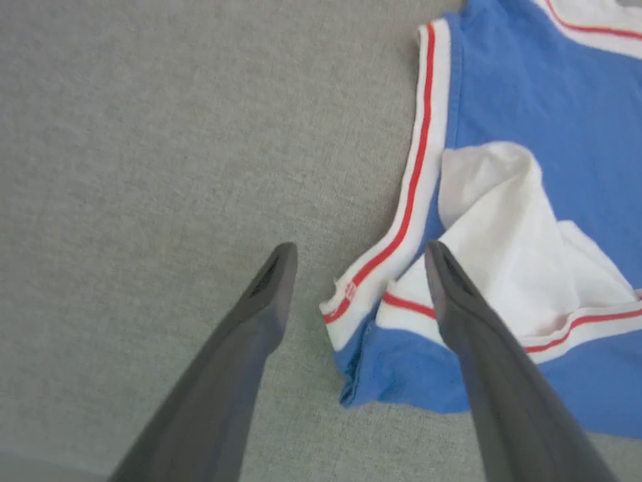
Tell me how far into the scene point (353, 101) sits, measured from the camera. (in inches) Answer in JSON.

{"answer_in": 6.4}

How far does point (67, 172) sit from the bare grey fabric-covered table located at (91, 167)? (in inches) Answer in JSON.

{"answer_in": 0.4}

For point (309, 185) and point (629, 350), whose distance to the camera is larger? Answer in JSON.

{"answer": "point (629, 350)"}

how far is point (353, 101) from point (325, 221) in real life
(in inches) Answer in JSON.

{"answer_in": 2.5}

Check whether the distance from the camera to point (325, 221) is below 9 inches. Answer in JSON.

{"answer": true}

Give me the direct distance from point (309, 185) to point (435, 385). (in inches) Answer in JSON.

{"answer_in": 4.3}

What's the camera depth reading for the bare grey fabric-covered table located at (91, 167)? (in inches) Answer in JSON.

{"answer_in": 5.6}

